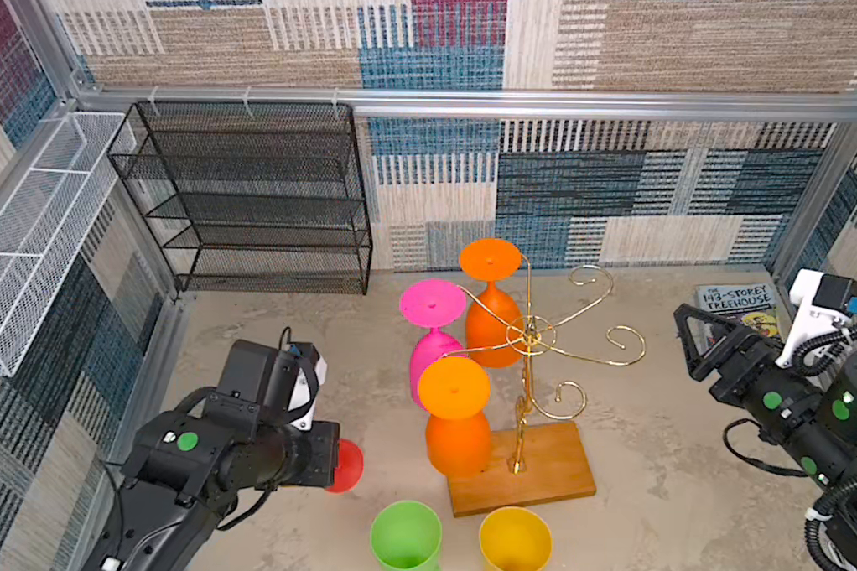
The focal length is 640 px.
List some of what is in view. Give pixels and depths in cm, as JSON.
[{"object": "yellow plastic wine glass", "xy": [516, 542], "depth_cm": 79.2}, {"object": "green plastic wine glass", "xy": [407, 536], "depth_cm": 79.3}, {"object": "black wire shelf", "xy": [241, 198], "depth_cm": 112.5}]
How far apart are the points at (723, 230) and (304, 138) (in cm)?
78.8
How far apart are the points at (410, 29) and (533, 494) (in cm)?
69.2
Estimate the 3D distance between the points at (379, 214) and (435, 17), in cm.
37.2
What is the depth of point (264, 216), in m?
1.165
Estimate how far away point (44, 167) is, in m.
0.860
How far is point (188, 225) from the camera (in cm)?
113.7
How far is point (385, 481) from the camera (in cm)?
95.0
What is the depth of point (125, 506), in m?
0.455
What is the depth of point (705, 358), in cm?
58.4
